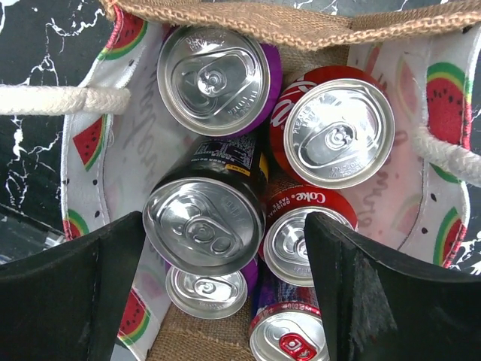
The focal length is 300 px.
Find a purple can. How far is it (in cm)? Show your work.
Location: (219, 78)
Edge pixels: (157, 70), (278, 94)
Size in the image = √((278 - 157)² + (94 - 70)²) = 123 px
Physical size ≈ 5.9 cm
Distance = focal length × physical size / size in the image = 300 × 5.9 / 123 = 14.4 cm
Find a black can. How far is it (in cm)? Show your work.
Location: (204, 212)
Edge pixels: (146, 204), (264, 204)
Size in the image = 264 - 146 = 118 px
Physical size ≈ 5.3 cm
Distance = focal length × physical size / size in the image = 300 × 5.3 / 118 = 13.5 cm
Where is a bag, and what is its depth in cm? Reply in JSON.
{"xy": [121, 144], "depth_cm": 16.9}
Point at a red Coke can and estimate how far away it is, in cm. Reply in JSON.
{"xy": [293, 199], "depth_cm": 17.0}
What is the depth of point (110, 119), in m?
0.146
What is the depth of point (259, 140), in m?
0.184
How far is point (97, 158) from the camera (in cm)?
15.0
